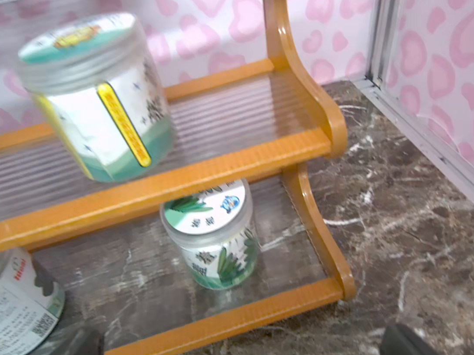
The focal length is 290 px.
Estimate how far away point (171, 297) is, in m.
0.321
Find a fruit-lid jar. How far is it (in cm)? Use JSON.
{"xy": [88, 75], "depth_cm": 17.1}
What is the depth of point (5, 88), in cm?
49.9
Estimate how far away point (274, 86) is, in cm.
28.0
